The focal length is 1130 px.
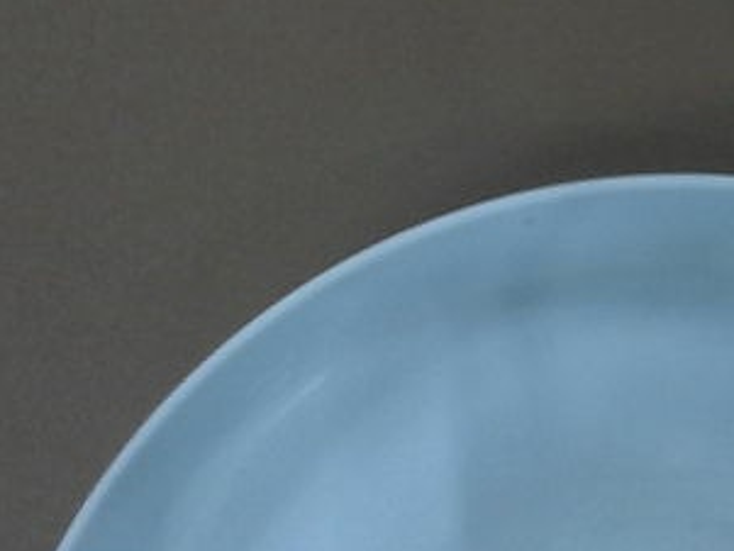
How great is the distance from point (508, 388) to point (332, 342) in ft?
0.09

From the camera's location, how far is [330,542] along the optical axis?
168 mm

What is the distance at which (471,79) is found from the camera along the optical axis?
0.17 metres

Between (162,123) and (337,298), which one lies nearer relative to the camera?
(337,298)

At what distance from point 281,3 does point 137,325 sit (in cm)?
5.3

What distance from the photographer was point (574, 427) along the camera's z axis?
0.16 m

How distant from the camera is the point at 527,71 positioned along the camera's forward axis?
16.7 centimetres

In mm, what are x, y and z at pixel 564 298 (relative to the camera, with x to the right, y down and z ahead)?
(28, 3, 160)

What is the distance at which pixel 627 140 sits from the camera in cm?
16.5

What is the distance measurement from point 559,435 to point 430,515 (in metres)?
0.02

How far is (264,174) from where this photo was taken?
17.3cm

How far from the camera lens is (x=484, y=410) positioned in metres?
0.17

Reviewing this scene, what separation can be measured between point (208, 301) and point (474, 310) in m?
0.04

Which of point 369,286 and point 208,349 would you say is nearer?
point 369,286

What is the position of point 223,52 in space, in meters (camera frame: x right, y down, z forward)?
(-0.022, -0.034, 0.174)

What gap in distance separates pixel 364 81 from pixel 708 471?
7.7 centimetres

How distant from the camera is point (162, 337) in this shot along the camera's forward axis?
0.575 ft

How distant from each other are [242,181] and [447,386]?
1.72 inches

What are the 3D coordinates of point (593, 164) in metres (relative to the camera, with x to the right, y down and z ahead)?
(0.034, -0.016, 0.166)

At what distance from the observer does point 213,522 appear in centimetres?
16.7
